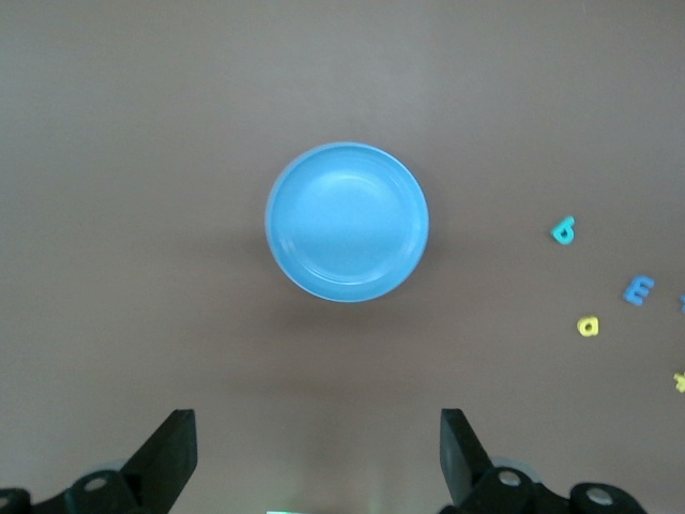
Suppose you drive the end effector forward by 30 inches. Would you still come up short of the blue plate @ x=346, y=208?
no
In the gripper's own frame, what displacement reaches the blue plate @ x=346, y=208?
right: 0.4 inches, up: 3.8 inches and forward: 14.4 inches
